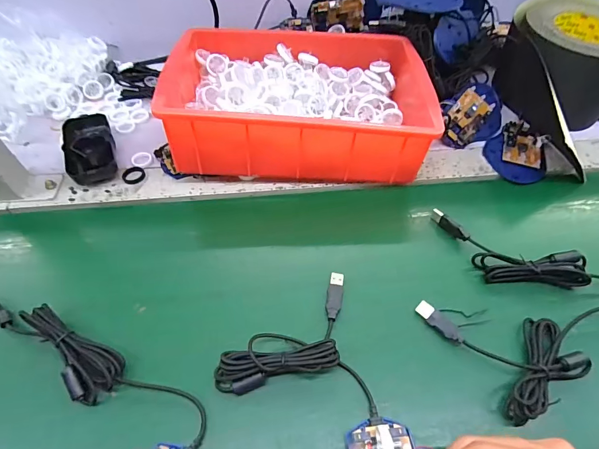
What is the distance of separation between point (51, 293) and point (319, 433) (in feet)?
0.975

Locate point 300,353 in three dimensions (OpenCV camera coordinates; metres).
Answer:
(0.001, 0.106, 0.301)

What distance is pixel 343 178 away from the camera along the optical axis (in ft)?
1.384

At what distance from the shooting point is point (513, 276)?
348 millimetres

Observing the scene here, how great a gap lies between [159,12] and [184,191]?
1.331 ft

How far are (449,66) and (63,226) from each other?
0.520 m

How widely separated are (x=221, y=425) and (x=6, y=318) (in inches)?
8.43

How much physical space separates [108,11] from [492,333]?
0.700m

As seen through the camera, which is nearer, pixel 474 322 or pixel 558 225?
pixel 474 322

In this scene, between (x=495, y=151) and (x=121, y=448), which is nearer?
(x=121, y=448)

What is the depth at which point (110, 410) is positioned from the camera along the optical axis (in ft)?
0.978

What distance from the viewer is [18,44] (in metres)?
0.500

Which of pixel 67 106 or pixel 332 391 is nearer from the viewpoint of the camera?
pixel 332 391

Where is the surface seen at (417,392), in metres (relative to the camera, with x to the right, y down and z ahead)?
(0.097, 0.139, 0.299)

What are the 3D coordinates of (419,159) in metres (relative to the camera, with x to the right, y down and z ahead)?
(0.131, -0.070, 0.398)

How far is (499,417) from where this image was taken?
28.9 cm

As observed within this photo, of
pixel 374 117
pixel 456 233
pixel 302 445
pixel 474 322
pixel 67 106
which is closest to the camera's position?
pixel 302 445

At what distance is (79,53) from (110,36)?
0.075 m

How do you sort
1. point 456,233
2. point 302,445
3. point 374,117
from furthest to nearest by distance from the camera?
point 374,117, point 456,233, point 302,445

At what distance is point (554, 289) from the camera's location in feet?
1.164

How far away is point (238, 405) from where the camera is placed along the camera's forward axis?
296 millimetres

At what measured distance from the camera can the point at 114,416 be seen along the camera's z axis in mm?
296

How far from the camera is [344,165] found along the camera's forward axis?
40.9cm
